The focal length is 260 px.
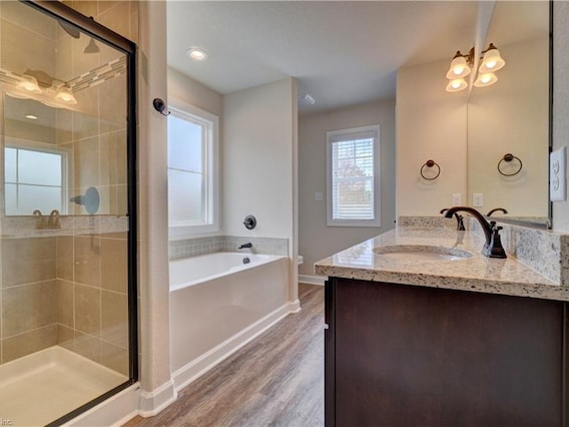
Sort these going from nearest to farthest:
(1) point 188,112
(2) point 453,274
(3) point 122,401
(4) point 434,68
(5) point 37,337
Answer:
(2) point 453,274 → (3) point 122,401 → (5) point 37,337 → (4) point 434,68 → (1) point 188,112

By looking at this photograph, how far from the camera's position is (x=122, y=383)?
1428mm

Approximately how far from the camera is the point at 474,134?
1884mm

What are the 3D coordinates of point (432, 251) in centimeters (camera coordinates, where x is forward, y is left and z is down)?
(124, -73, 18)

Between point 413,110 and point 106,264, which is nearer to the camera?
point 106,264

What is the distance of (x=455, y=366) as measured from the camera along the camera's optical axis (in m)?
0.67

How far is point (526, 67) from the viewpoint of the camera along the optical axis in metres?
0.95

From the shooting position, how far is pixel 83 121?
1785mm

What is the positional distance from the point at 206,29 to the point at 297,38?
712mm

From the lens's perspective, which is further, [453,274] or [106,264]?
[106,264]

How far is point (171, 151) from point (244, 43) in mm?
1258

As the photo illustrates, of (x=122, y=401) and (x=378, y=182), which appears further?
(x=378, y=182)

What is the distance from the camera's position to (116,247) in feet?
5.08

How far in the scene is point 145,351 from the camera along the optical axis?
56.9 inches

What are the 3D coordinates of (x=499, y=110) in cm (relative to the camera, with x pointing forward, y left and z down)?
(136, -118, -56)

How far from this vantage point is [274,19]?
1.94 metres

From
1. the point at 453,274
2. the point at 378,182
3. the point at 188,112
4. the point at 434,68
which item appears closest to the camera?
the point at 453,274

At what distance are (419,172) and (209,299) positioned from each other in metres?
2.16

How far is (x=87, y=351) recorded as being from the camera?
171 cm

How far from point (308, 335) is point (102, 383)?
1.43 meters

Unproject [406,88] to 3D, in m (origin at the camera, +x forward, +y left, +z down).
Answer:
(2.50, -1.21, -1.23)

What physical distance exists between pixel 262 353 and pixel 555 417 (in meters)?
1.71

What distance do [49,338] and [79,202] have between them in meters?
0.98
